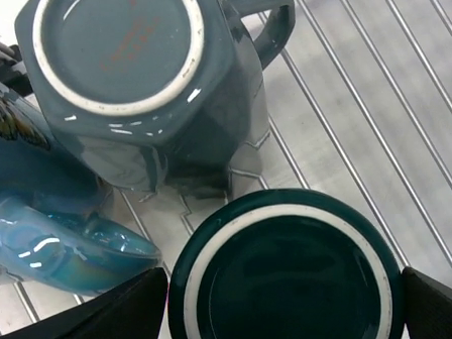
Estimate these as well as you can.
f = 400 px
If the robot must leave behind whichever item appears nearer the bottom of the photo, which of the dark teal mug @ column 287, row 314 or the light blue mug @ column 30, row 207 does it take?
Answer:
The light blue mug
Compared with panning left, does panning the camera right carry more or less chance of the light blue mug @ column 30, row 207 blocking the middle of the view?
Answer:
Less
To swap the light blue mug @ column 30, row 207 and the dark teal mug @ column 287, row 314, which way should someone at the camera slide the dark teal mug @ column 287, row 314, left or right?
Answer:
Left
